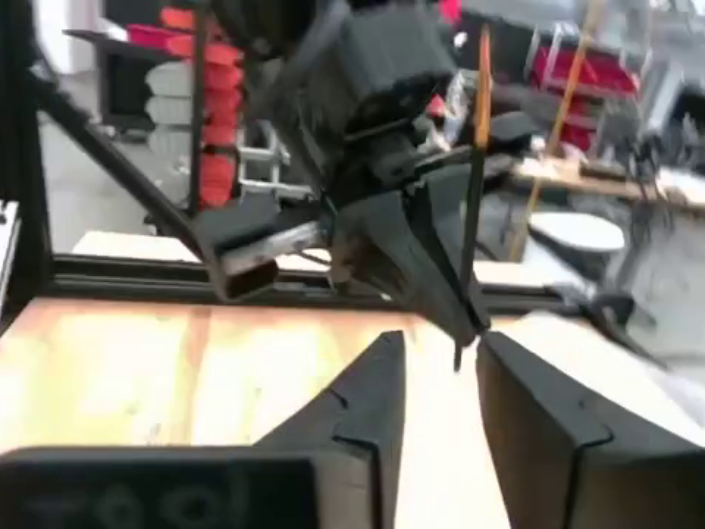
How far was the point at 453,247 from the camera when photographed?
21.5 cm

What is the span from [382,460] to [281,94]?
8.22 inches

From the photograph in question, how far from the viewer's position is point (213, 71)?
2476mm

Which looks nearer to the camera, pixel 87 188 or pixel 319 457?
pixel 319 457

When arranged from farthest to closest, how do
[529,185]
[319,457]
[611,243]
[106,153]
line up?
[529,185] > [611,243] > [106,153] > [319,457]

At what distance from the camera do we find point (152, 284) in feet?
1.89

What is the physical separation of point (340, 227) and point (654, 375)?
425 mm

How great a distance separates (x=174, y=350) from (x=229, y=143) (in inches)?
91.46

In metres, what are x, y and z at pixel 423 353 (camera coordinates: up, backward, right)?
(-0.105, -0.555, 0.085)

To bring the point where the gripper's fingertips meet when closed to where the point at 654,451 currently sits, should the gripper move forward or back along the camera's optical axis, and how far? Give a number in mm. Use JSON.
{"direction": "back", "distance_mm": 56}

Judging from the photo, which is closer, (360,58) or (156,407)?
(360,58)

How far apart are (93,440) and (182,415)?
6.6 centimetres

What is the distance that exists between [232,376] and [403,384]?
416mm

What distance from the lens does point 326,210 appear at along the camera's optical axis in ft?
0.72

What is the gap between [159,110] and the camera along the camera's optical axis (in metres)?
2.58

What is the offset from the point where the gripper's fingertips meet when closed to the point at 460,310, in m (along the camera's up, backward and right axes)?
(-0.001, -0.098, 0.028)

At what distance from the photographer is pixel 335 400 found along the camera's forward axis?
70 mm

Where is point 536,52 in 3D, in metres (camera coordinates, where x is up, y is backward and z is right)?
(2.065, -4.457, 1.794)

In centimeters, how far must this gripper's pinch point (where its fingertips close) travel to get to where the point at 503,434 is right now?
2.8

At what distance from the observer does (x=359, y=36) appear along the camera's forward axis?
0.601 ft

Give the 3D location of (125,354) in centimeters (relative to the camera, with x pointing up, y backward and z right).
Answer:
(-8.8, -47.9, -21.9)

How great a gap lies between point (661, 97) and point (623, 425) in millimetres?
5146

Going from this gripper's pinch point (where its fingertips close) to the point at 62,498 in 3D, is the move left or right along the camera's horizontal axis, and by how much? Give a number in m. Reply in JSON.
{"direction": "left", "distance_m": 0.042}

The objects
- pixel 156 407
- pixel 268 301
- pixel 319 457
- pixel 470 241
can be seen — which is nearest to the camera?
pixel 319 457

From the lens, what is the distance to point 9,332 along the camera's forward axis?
1.590 ft

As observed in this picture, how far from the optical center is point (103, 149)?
0.49m

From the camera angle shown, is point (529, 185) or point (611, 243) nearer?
point (611, 243)
